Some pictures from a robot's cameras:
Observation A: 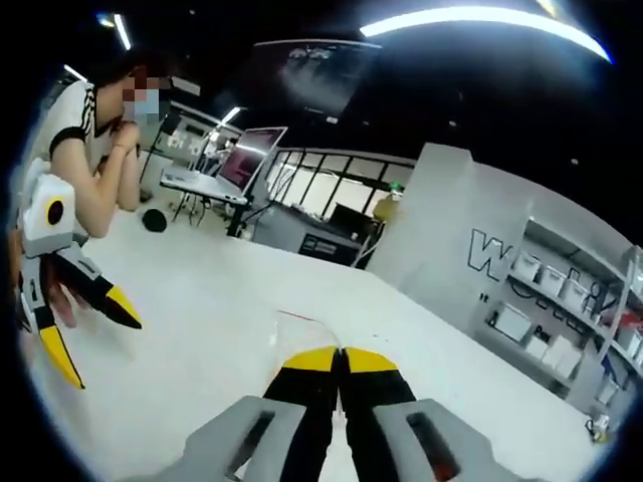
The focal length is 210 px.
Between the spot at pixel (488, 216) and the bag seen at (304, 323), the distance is 2.7 m.
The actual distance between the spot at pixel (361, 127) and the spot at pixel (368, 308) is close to 3.7 m.
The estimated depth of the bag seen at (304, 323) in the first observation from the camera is 0.4 m.
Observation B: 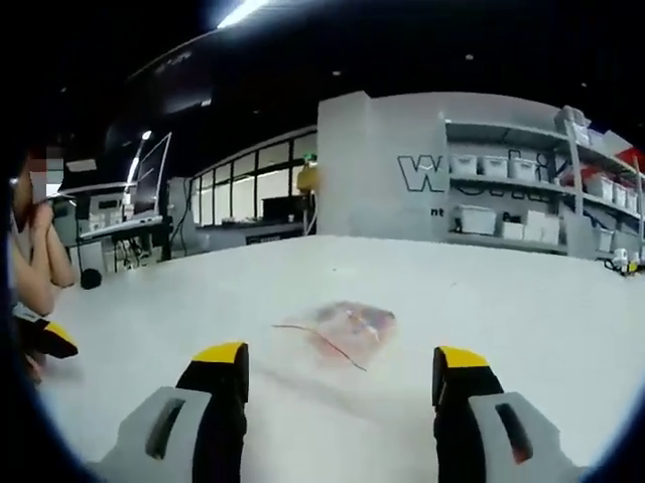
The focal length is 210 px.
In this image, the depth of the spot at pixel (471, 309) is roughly 0.2 m.
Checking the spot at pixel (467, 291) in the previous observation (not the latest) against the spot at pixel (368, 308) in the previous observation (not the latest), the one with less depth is the spot at pixel (368, 308) in the previous observation (not the latest).
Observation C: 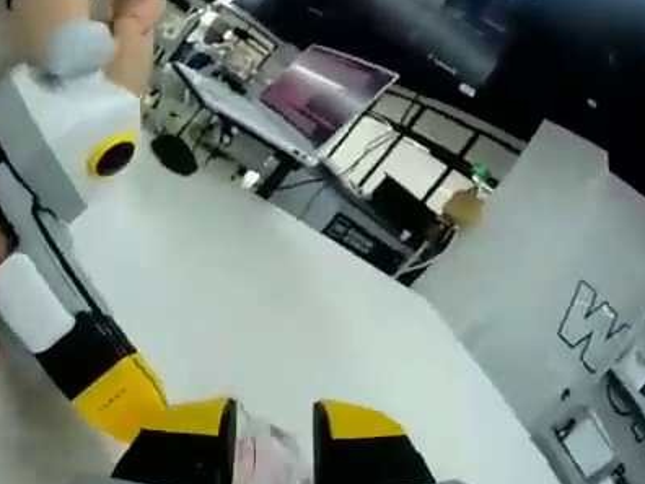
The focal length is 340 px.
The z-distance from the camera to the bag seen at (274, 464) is 0.2 m.
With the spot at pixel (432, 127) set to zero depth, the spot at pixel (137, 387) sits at -4.2 m.
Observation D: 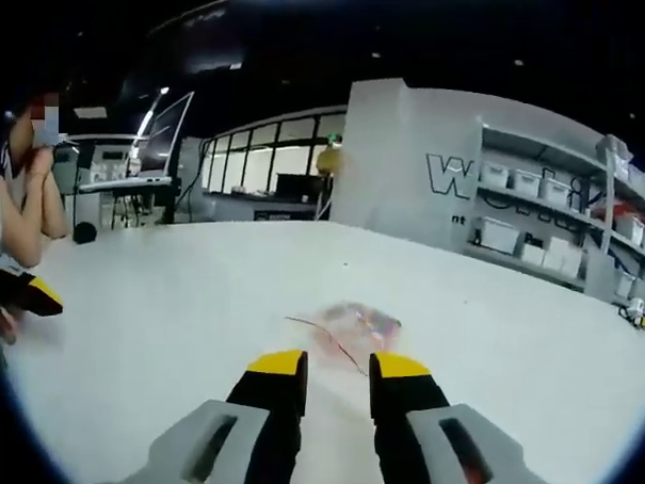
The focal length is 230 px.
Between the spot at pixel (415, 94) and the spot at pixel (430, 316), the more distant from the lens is the spot at pixel (415, 94).
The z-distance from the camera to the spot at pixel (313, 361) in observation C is 0.3 m.
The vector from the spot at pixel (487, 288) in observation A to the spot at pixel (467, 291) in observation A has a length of 0.3 m.
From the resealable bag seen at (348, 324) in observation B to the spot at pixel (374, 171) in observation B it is 2.7 m.
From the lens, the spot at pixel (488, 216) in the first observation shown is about 2.1 m away.
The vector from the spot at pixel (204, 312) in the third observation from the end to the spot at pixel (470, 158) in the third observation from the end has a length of 2.3 m.
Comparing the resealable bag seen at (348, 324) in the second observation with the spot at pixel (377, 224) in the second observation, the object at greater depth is the spot at pixel (377, 224) in the second observation.
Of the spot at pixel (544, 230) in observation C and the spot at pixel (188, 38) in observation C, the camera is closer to the spot at pixel (544, 230) in observation C.
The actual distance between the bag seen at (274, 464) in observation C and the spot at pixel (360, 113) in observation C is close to 0.6 m.
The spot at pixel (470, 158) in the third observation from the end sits 1.7 m from the camera.
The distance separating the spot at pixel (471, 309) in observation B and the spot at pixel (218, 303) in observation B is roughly 0.3 m.
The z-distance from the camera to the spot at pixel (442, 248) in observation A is 2.4 m.
